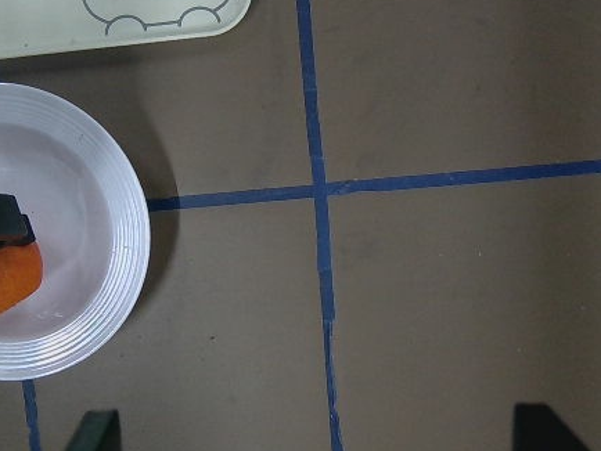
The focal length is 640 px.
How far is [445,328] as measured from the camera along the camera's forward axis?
1.679 ft

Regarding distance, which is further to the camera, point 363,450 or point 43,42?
point 363,450

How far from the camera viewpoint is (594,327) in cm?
51.3

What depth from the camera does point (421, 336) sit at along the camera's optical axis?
0.512 metres

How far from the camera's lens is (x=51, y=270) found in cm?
49.6

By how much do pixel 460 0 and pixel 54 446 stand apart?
18.59 inches

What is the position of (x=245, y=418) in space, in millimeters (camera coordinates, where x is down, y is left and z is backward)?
(154, 44, -521)

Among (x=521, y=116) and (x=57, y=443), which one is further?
(x=57, y=443)

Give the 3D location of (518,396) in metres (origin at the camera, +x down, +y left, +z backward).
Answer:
(0.133, -0.169, -0.520)

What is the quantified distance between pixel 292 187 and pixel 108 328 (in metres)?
0.175

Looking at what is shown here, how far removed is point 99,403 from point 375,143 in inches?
11.89

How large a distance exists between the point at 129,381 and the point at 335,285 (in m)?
0.182

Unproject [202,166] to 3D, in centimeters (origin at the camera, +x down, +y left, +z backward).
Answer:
(-4.5, 7.5, -49.1)

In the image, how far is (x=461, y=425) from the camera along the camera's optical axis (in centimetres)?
52.3

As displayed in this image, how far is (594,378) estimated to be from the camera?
0.519m

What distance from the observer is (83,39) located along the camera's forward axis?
0.473 meters

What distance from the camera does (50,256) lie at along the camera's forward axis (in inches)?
19.48

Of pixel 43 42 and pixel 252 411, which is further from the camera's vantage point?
pixel 252 411

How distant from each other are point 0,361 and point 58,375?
4.8 centimetres

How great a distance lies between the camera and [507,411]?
522mm

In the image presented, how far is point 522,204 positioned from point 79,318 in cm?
34.7
